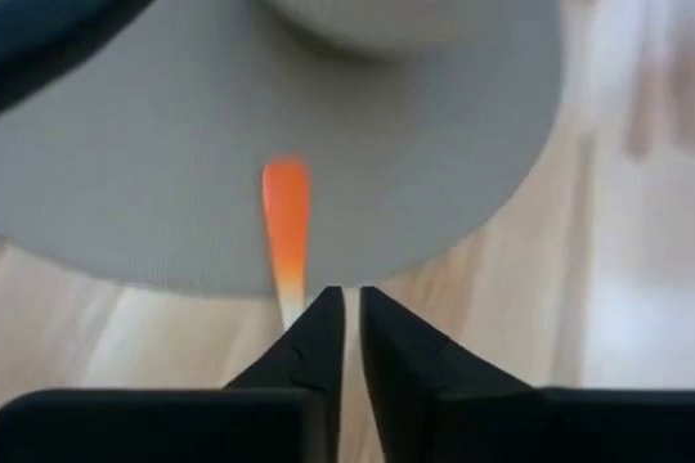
Does the orange-handled spoon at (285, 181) sit on the left-hand side of the gripper in this picture? True or false?

True

How far must I push the gripper forward so the fingertips line up with the orange-handled spoon?

7.7 centimetres

